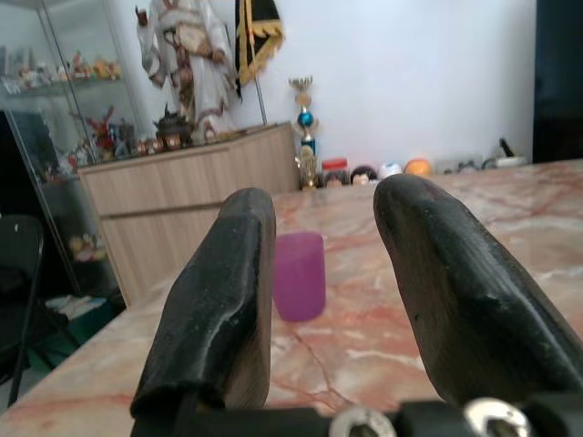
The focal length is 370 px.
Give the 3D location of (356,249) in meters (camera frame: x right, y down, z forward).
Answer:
(0.098, 0.050, 0.560)

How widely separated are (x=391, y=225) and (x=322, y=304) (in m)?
0.334

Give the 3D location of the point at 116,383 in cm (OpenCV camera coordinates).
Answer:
(-17.2, 16.3, 35.7)

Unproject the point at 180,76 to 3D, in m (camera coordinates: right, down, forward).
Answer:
(-0.408, -0.518, 1.334)

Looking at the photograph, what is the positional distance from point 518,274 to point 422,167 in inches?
56.76

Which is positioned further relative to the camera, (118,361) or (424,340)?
(118,361)

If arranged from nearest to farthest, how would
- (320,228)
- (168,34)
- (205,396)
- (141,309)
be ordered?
1. (205,396)
2. (141,309)
3. (320,228)
4. (168,34)

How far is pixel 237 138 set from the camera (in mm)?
1121

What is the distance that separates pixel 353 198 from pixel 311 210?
0.345 ft

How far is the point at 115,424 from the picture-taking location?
306 mm

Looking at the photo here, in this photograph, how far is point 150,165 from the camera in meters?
1.149

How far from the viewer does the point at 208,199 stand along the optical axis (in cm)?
113.4

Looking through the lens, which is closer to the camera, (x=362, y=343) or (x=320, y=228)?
(x=362, y=343)

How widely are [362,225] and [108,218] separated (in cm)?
99.0

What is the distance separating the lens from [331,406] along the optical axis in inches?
11.06

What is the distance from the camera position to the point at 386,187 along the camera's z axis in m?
0.094

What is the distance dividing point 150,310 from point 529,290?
0.503 meters

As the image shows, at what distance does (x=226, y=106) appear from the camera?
143.1 centimetres

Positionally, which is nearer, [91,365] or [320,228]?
[91,365]

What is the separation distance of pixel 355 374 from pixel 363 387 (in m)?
0.016

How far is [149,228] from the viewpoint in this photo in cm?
124.5

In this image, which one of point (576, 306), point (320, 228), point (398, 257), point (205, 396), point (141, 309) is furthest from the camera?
point (320, 228)

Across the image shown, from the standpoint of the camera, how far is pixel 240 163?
1106 millimetres
